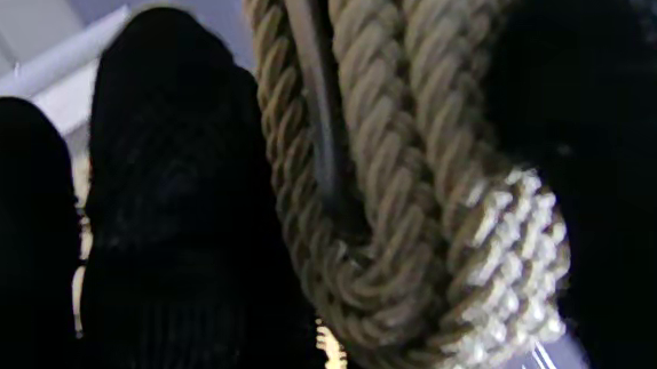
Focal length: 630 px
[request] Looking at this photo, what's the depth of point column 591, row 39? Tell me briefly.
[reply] Depth: 3.0 inches.
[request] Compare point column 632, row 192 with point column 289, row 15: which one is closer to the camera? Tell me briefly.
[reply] Point column 632, row 192, I think.
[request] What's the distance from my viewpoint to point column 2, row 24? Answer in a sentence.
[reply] It's roughly 13.7 inches from the lens.
